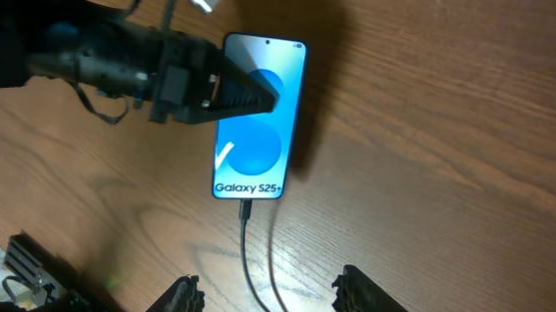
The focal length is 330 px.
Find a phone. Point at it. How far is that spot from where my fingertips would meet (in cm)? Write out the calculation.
Where the fingertips would meet: pixel (255, 296), depth ≈ 9.5 cm
Phone: pixel (254, 136), depth ≈ 31.4 cm
Forward = object depth − fingertip depth = 31.4 − 9.5 = 21.9 cm
Right of the fingertips ≈ -0.2 cm
Down from the fingertips ≈ -7.5 cm
Total distance = √(forward² + right² + down²) = √(21.9² + (-0.2)² + (-7.5)²) = 23.1 cm
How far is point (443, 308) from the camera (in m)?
0.320
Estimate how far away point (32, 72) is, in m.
0.236
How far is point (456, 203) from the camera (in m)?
0.313
